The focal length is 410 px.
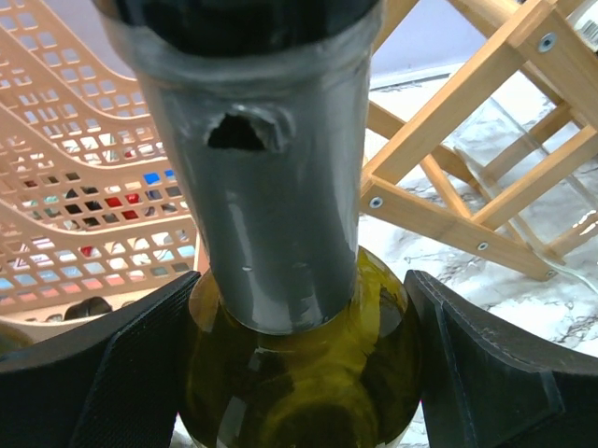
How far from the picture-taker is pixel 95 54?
504mm

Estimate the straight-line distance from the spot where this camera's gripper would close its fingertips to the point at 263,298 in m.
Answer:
0.06

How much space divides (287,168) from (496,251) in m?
0.26

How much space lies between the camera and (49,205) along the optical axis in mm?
417

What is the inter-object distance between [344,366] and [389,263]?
28.1cm

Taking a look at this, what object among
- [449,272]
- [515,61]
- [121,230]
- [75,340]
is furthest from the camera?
[449,272]

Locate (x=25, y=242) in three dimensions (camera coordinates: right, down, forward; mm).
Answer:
(-215, 14, 329)

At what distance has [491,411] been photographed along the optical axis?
7.3 cm

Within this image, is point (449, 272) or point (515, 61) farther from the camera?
point (449, 272)

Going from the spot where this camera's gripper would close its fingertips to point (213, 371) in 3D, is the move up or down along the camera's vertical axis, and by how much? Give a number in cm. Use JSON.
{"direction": "down", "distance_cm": 1.7}

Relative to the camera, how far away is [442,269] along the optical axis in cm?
35.8

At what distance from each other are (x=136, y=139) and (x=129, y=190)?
78 millimetres

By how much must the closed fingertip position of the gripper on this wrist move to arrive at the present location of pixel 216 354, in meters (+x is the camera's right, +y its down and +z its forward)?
(-0.023, 0.013, -0.045)

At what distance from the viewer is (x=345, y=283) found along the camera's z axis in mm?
96

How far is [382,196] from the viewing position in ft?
0.72

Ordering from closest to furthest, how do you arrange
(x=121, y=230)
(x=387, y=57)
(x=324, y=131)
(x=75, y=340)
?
(x=324, y=131)
(x=75, y=340)
(x=121, y=230)
(x=387, y=57)

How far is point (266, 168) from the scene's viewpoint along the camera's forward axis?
63 mm

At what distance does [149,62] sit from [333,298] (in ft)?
0.21

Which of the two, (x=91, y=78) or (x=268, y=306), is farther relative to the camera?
(x=91, y=78)

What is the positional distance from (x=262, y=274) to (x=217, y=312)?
31 mm

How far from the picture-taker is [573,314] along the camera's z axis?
31.1 cm

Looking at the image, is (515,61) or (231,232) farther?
(515,61)

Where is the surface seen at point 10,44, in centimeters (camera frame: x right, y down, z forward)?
(-25.2, -15.8, 36.9)

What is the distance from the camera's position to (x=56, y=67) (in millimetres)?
453

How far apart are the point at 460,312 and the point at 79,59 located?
1.637ft

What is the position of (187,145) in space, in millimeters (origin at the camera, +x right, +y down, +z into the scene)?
(-17, -12, 62)

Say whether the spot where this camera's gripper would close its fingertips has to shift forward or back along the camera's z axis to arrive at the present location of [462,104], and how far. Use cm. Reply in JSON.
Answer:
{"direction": "forward", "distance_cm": 4.3}
